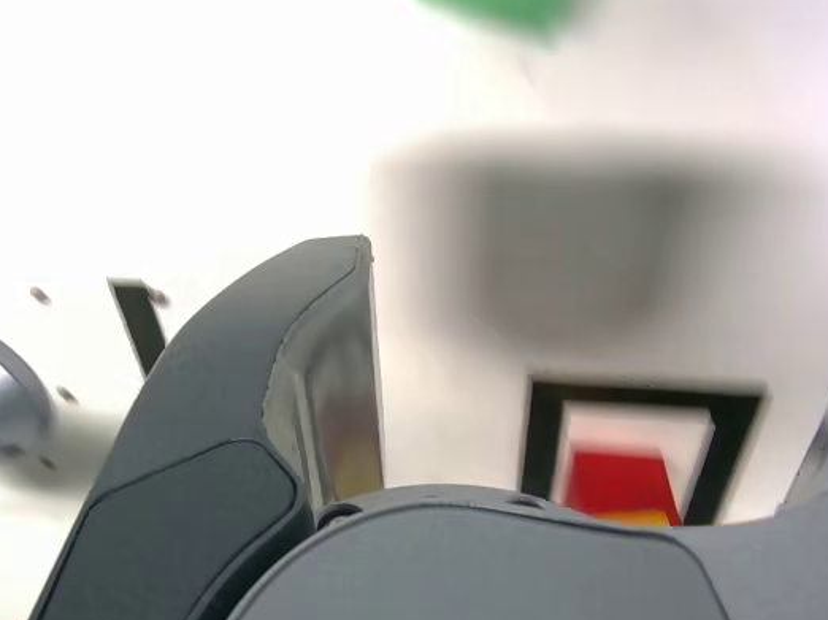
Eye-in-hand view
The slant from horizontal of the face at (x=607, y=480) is 88 degrees.
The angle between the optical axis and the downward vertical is 36 degrees.
